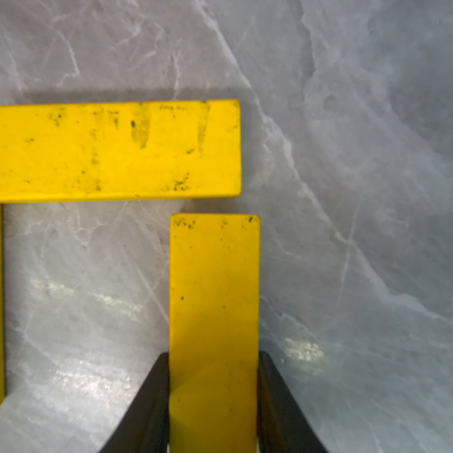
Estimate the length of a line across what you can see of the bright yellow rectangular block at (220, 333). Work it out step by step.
Physical size ≈ 2.9 cm
Opposite edges: (170, 333), (257, 334)
Apparent size = √((257 - 170)² + (334 - 333)²) = 87 px
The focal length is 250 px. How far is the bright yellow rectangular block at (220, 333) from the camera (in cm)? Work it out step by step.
Depth = focal length · physical size / apparent size = 250 · 2.9 / 87 = 8.3 cm
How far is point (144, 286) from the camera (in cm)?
9.8
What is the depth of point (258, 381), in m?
0.083
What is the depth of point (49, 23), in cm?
9.7
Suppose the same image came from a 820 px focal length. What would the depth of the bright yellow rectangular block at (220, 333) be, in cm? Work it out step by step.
Depth = focal length · physical size / apparent size = 820 · 2.9 / 87 = 27.3 cm
